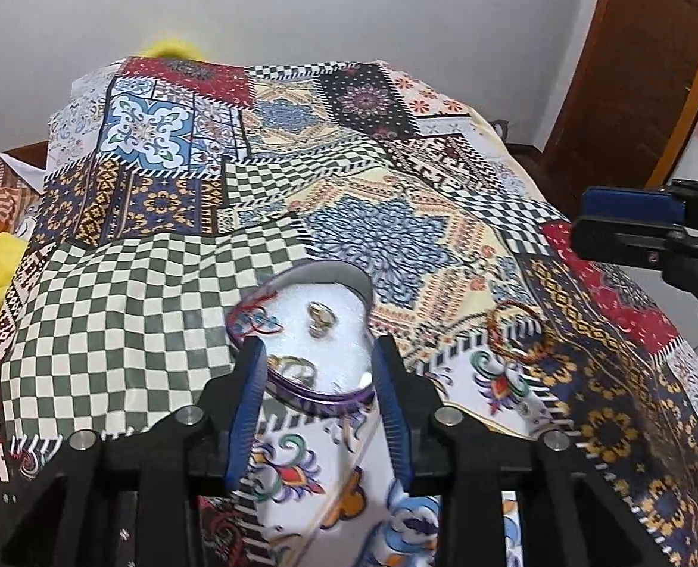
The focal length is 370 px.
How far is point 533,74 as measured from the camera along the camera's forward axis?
1585 mm

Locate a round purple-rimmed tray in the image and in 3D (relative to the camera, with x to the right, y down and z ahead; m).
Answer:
[320,396], at (-0.015, 0.063, 0.198)

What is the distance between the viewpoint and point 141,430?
183 millimetres

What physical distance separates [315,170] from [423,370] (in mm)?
275

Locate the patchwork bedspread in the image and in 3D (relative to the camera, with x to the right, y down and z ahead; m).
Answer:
(379, 204), at (0.030, -0.077, 0.353)

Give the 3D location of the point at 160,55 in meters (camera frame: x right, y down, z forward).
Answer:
(-0.635, -0.771, 0.949)

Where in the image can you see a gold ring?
[320, 316]

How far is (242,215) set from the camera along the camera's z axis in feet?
1.187

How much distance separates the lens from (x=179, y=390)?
0.213m

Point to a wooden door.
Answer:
[659,31]

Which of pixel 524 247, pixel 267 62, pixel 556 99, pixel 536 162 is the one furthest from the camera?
pixel 536 162

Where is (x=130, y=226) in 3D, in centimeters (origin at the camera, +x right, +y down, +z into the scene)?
(-21.9, -5.5, 31.8)

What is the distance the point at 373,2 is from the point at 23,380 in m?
1.497

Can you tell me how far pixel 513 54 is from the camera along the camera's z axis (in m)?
1.454

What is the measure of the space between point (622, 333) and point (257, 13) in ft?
4.428

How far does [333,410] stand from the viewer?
0.218m

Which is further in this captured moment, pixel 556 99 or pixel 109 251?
pixel 556 99

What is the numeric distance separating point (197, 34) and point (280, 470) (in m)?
1.329

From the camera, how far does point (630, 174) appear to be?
1360 mm

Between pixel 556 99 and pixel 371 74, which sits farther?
pixel 556 99

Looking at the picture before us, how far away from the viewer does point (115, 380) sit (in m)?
0.196
